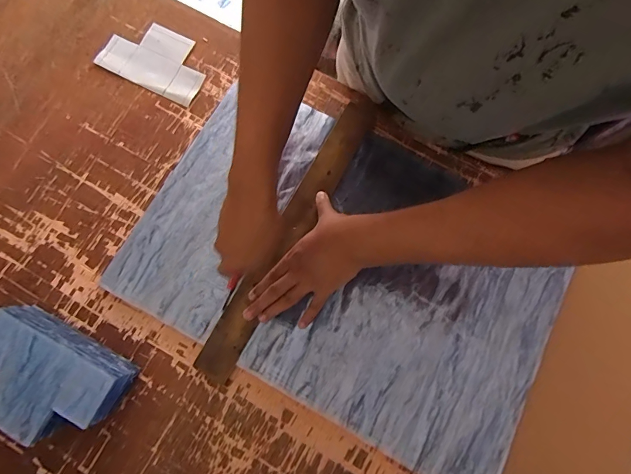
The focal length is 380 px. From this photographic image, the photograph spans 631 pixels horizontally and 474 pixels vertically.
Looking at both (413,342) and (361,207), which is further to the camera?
(361,207)

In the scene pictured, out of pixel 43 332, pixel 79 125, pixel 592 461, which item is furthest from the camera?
pixel 79 125

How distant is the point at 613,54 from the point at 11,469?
72.0 centimetres

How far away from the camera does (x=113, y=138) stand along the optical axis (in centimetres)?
56.4

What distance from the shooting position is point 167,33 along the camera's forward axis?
0.604 m

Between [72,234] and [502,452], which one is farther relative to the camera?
[72,234]

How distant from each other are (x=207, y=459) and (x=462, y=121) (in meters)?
0.493

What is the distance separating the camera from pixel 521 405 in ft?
1.622

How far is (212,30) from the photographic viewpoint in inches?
24.15

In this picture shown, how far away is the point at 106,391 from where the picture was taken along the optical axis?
0.427 metres

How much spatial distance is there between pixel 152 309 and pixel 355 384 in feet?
0.941

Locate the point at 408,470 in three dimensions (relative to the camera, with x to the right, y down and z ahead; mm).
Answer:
(115, 290, 475)

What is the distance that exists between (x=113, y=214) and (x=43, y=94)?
0.768ft

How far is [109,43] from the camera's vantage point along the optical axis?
597 mm

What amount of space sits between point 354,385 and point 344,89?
438 mm

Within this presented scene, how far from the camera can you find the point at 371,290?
52.1cm

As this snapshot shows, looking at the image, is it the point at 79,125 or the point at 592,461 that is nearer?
the point at 592,461

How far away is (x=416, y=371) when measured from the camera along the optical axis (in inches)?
19.57

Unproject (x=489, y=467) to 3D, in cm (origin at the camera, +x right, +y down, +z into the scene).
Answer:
(21.3, 28.3, 47.1)

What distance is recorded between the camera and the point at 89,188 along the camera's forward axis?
545 millimetres

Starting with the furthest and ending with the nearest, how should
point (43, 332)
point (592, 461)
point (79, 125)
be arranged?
1. point (79, 125)
2. point (592, 461)
3. point (43, 332)

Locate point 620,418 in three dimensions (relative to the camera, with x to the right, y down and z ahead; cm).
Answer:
(40.5, 24.1, 51.7)

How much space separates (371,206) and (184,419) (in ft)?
1.257
